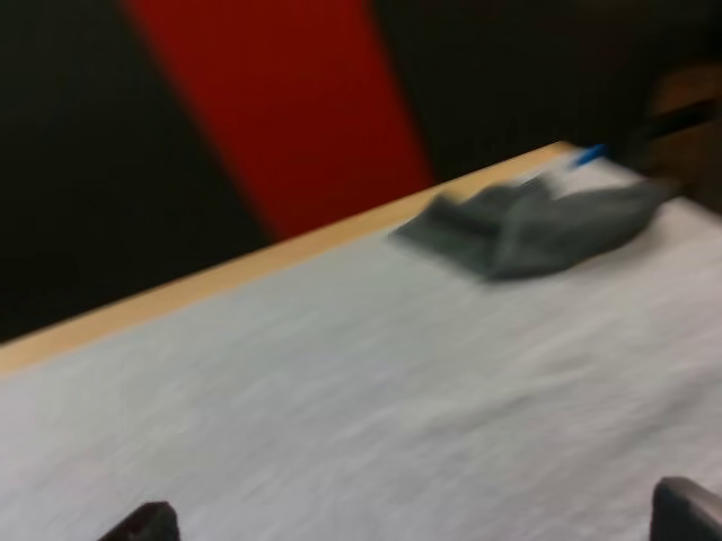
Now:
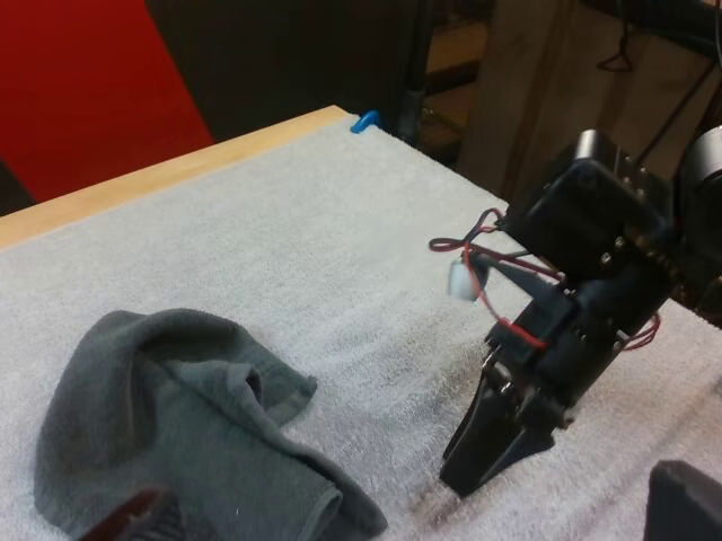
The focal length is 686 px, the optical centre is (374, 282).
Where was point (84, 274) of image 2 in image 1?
[325, 280]
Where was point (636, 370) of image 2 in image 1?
out of view
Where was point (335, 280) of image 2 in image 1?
[549, 290]
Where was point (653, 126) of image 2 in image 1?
out of view
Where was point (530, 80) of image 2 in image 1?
out of view
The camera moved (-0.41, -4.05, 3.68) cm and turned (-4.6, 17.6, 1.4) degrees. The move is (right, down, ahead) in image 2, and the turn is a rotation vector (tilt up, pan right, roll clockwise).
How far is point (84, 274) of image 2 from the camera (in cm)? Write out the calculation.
Match in image 1: (325, 280)
Lens distortion: small
Without the rotation = (325, 280) rotated by (4.6, -17.6, -1.4) degrees = (100, 226)
Shift in y = 226 - 274 = -48 px
Pixels from centre = 226 - 282 = -56 px
Depth = (focal length * move down - pixels from centre * move ahead) / shift = (686 * (-4.05) - (-56) * 3.68) / (-48) = (-2778.3 - (-206.08)) / (-48) = -2572.22 / (-48) = 53.6 cm
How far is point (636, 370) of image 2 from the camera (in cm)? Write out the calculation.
Match in image 1: out of view, so can't triangulate
Estimated depth: about 52.9 cm
